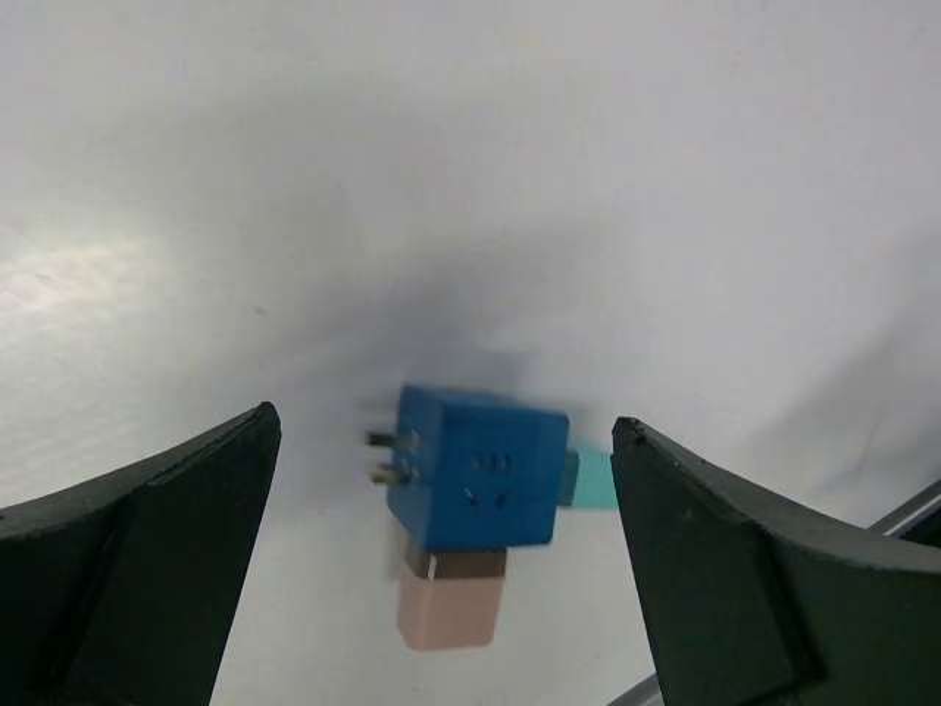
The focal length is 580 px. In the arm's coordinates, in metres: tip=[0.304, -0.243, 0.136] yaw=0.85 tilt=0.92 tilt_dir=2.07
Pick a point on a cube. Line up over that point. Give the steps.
Cube: at (481, 466)
Spot straight below the gripper: (345, 384)
Error right in the image: about 0.042 m
Error up in the image: about -0.030 m
Image right, in the arm's axes = (cos(yaw), sin(yaw)) = (cos(0.85), sin(0.85)) = (0.660, 0.751)
Image up, in the arm's axes = (-sin(yaw), cos(yaw)) = (-0.751, 0.660)
Move = error right * image right + error up * image up = 0.042 * (0.660, 0.751) + (-0.030) * (-0.751, 0.660) = (0.050, 0.012) m
Goal = tip + move = (0.304, -0.243) + (0.050, 0.012) = (0.354, -0.231) m
Distance to move = sqrt(0.050^2 + 0.012^2) = 0.051 m
Lined up to begin with (within 0.02 m)? 0.051 >= 0.02, so no
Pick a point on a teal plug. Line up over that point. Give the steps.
Teal plug: at (591, 478)
Spot straight below the gripper: (345, 384)
Error right in the image: about 0.101 m
Error up in the image: about -0.041 m
Image right, in the arm's axes = (cos(yaw), sin(yaw)) = (cos(0.85), sin(0.85)) = (0.660, 0.751)
Image up, in the arm's axes = (-sin(yaw), cos(yaw)) = (-0.751, 0.660)
Move = error right * image right + error up * image up = 0.101 * (0.660, 0.751) + (-0.041) * (-0.751, 0.660) = (0.097, 0.049) m
Goal = tip + move = (0.304, -0.243) + (0.097, 0.049) = (0.401, -0.194) m
Distance to move = sqrt(0.097^2 + 0.049^2) = 0.109 m
Lined up to begin with (within 0.02 m)? 0.109 >= 0.02, so no
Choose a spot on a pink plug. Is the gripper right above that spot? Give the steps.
Pink plug: at (450, 603)
Spot straight below the gripper: (345, 384)
Error right in the image: about 0.034 m
Error up in the image: about -0.089 m
Image right, in the arm's axes = (cos(yaw), sin(yaw)) = (cos(0.85), sin(0.85)) = (0.660, 0.751)
Image up, in the arm's axes = (-sin(yaw), cos(yaw)) = (-0.751, 0.660)
Move = error right * image right + error up * image up = 0.034 * (0.660, 0.751) + (-0.089) * (-0.751, 0.660) = (0.089, -0.033) m
Goal = tip + move = (0.304, -0.243) + (0.089, -0.033) = (0.393, -0.276) m
Distance to move = sqrt(0.089^2 + (-0.033)^2) = 0.095 m
Lined up (within 0.02 m)? 0.095 >= 0.02, so no
